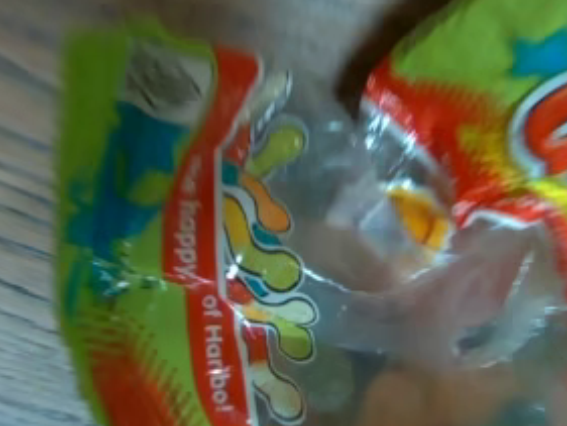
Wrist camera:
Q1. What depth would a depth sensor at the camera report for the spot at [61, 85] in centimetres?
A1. roughly 13 cm

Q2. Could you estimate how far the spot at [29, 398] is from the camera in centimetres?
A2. roughly 14 cm

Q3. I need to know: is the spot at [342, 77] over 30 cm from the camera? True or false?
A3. false

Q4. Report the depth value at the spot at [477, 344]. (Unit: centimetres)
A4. roughly 13 cm

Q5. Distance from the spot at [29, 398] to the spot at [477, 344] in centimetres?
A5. roughly 10 cm

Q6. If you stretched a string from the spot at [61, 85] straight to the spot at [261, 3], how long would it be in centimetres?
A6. roughly 4 cm

